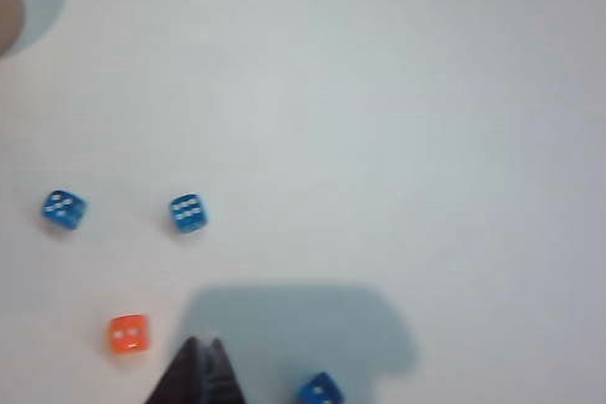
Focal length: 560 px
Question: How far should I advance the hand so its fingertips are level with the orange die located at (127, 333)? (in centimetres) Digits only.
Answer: 6.5

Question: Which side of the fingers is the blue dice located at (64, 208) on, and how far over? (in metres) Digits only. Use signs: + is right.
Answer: -0.066

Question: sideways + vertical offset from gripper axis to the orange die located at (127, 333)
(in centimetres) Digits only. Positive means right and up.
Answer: [-3.7, -8.3]

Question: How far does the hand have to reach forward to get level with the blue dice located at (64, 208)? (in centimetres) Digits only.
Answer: 10.2

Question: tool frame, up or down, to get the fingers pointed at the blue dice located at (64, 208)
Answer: down

